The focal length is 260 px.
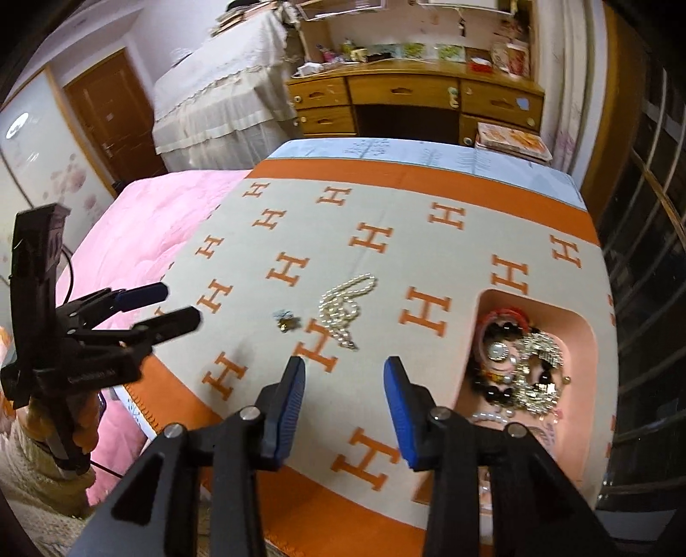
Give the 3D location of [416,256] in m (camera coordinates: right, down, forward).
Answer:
(0.083, -0.045, 0.288)

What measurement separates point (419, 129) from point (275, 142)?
0.77 m

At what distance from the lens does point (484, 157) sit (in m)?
0.39

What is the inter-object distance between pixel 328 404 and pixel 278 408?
150 millimetres

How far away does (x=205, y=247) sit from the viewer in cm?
38.6

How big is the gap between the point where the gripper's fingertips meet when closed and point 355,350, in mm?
114

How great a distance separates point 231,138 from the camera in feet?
4.23

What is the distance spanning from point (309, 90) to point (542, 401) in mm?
1390

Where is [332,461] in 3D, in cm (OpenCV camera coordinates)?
(-1.0, 14.0, 18.9)

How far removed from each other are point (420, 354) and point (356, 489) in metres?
0.13

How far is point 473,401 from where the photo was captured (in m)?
0.19

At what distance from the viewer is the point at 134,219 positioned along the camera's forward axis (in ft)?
2.92

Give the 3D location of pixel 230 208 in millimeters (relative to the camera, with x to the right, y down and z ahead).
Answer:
(-211, -163, 437)

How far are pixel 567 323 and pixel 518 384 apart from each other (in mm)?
81

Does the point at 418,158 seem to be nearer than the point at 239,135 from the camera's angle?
Yes

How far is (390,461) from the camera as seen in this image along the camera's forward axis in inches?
7.11

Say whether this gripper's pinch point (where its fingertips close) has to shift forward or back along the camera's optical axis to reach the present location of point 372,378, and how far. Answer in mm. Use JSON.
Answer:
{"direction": "forward", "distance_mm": 95}

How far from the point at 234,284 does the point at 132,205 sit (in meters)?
1.32

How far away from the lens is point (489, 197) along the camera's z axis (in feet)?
1.05

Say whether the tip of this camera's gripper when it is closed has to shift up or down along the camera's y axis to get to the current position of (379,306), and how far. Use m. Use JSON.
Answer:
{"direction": "up", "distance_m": 0.025}

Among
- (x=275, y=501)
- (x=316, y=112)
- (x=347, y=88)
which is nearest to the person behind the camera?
(x=275, y=501)

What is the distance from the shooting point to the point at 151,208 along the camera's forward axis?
88.1cm

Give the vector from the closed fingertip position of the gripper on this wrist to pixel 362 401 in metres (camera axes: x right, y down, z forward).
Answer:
(0.015, 0.055, 0.085)

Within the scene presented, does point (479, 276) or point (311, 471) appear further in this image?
point (479, 276)

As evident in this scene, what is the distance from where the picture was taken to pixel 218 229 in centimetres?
40.6

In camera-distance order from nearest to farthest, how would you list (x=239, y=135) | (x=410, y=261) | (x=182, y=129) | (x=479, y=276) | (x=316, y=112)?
(x=479, y=276)
(x=410, y=261)
(x=316, y=112)
(x=239, y=135)
(x=182, y=129)

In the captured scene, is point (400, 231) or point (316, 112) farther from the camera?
point (316, 112)
